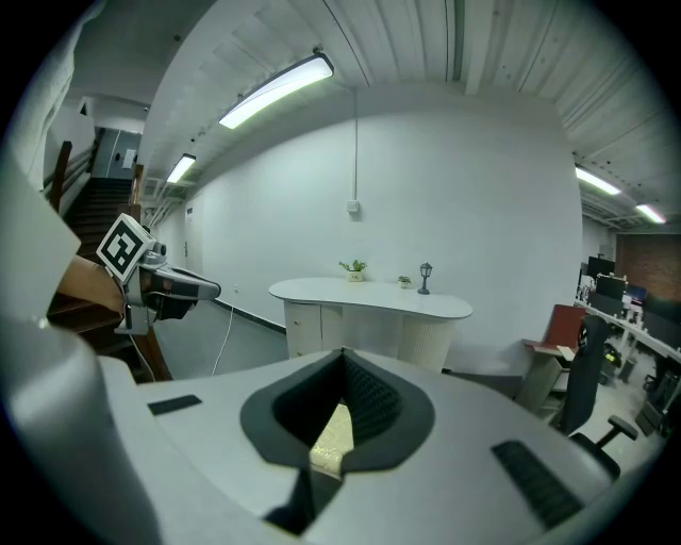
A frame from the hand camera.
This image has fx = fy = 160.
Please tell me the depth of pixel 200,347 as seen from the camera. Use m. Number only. 1.365
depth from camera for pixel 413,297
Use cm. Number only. 91.0
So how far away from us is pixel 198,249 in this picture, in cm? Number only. 264.5
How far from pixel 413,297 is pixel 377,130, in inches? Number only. 54.6
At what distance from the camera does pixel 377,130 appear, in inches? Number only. 43.4
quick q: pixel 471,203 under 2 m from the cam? Yes.
